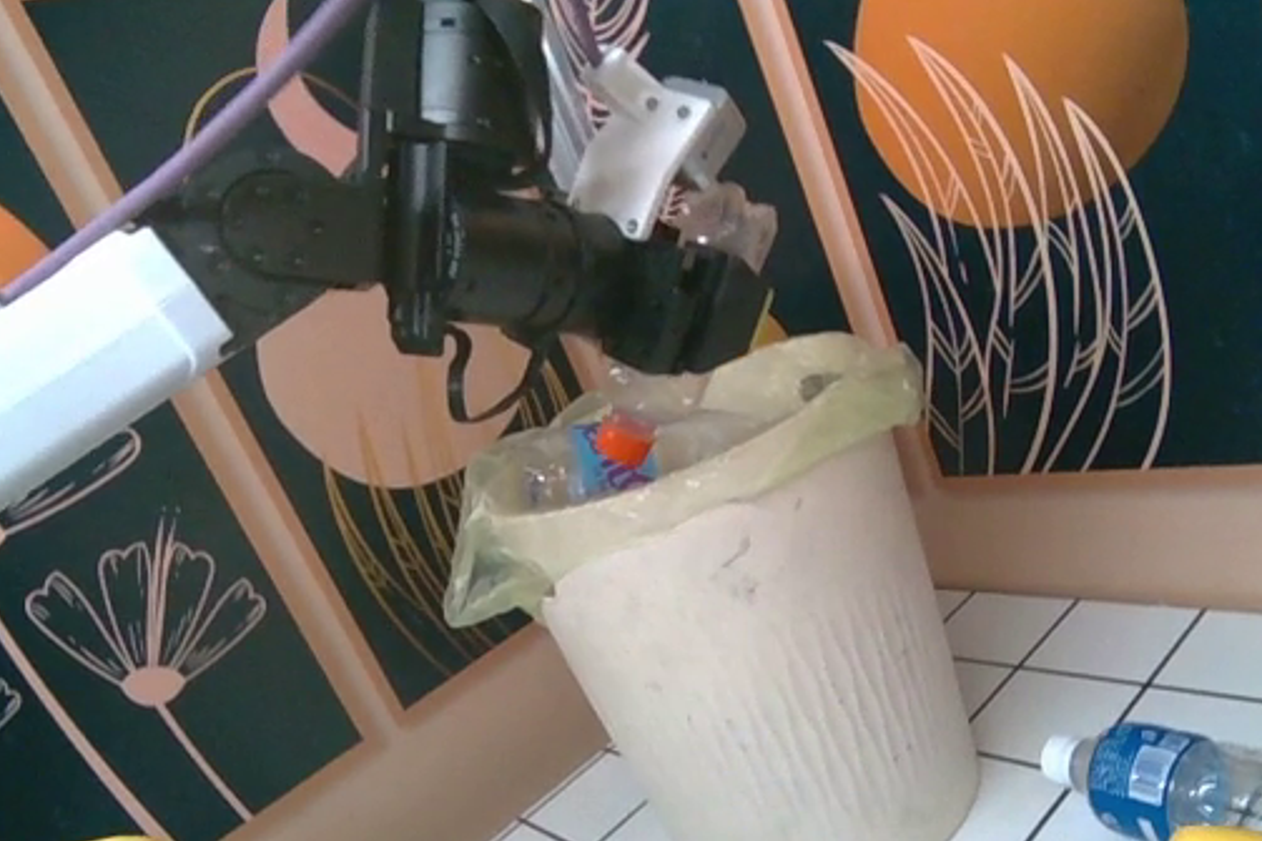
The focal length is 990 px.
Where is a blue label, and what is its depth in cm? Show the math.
Location: (1135, 759)
Edge pixels: (1117, 829), (1158, 729)
Size in pixels = √((1158 − 1117)² + (829 − 729)²) = 108 px
True size ≈ 5.8 cm
Depth = focal length × true size / size in pixels = 990 × 5.8 / 108 = 53.2 cm
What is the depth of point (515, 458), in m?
0.679
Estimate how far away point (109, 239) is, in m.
0.341
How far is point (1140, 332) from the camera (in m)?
0.672
